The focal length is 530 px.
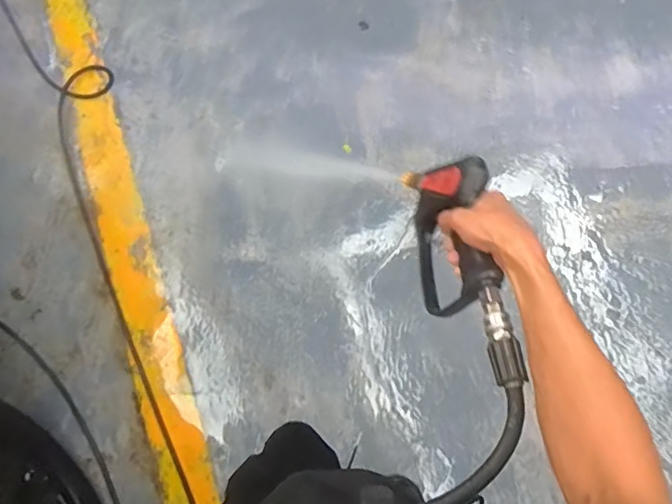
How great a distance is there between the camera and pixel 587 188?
165.3 centimetres

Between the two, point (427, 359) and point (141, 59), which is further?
point (141, 59)

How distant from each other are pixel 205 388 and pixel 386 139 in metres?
0.982

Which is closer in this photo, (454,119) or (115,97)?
(454,119)

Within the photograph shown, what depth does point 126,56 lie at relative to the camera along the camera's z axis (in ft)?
6.702

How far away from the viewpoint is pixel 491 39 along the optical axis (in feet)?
6.111

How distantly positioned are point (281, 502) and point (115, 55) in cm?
190.4

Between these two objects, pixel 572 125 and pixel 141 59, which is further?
pixel 141 59

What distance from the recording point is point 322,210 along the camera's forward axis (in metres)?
1.728

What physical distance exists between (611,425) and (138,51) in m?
2.081

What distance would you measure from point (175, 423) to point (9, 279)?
30.78 inches

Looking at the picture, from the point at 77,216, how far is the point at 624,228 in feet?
5.842

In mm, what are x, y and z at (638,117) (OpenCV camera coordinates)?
(983, -437, 1696)

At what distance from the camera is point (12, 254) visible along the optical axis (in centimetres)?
184.2

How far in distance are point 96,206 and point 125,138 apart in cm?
26.7

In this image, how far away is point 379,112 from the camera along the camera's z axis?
183.2cm

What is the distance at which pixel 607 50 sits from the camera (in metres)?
1.788

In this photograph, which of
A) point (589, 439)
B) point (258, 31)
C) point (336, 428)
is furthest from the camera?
point (258, 31)

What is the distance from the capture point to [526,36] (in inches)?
72.82

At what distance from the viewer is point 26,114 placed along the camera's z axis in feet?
6.725

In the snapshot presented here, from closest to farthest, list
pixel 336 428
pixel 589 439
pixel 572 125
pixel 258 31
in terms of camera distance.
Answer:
pixel 589 439
pixel 336 428
pixel 572 125
pixel 258 31

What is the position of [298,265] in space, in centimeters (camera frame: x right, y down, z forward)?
(-11.6, 4.4, 169.1)

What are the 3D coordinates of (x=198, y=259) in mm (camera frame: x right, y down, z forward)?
(-445, 26, 1750)
